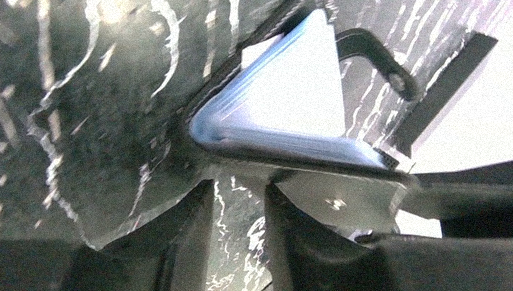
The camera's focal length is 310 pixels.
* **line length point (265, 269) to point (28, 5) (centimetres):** 35
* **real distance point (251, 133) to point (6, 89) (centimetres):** 7
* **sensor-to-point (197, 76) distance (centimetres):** 11
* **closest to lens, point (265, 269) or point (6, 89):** point (6, 89)
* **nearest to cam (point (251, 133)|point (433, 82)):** point (251, 133)
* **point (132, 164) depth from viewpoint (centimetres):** 11
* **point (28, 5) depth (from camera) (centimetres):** 6
